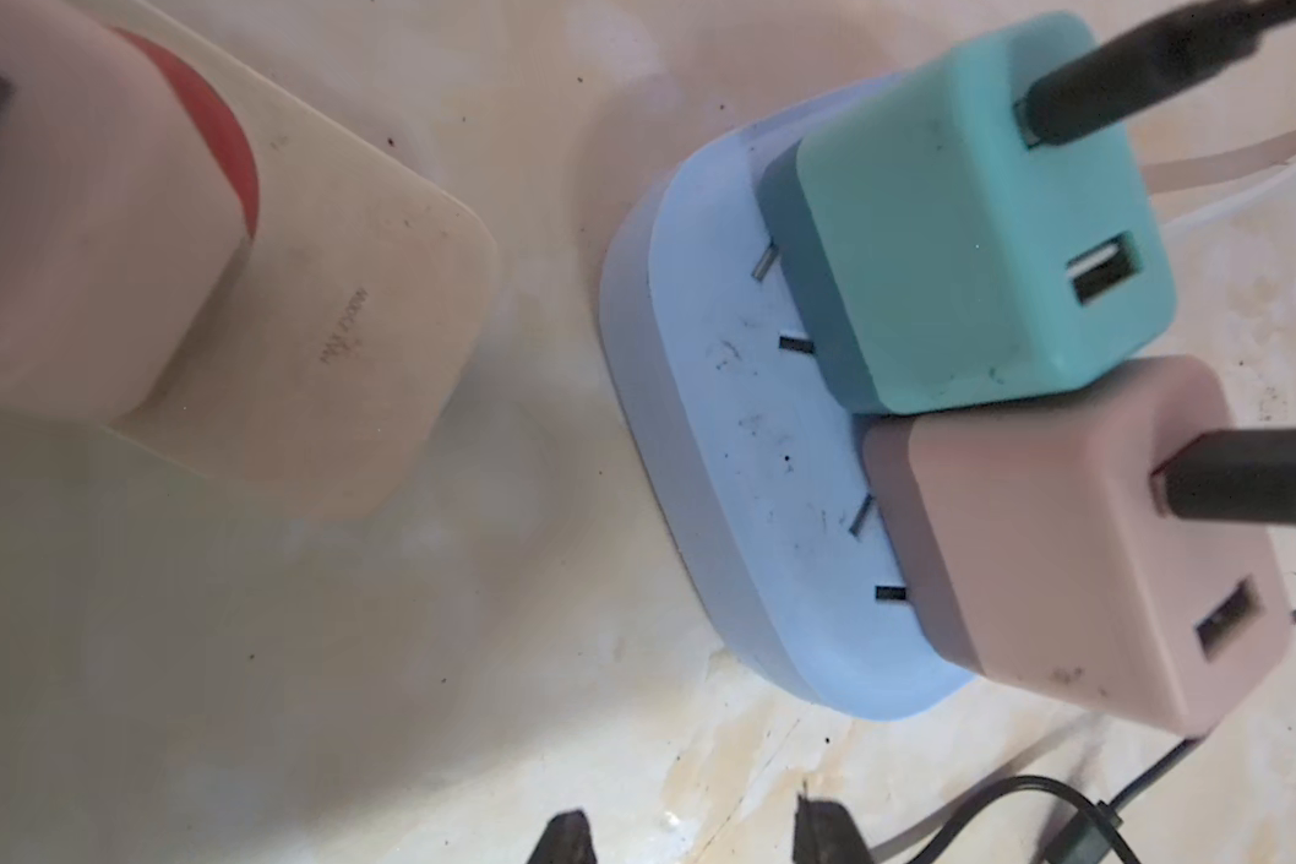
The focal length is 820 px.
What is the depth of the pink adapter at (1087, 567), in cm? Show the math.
Physical size: about 3.9 cm
Opposite edges: (1038, 402), (1132, 719)
Size in pixels = sqrt((1132 - 1038)^2 + (719 - 402)^2) = 331 px
Distance = focal length * physical size / size in pixels = 820 * 3.9 / 331 = 9.7 cm
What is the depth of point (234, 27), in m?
0.131
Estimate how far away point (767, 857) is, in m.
0.157
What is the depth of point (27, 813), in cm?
11.2
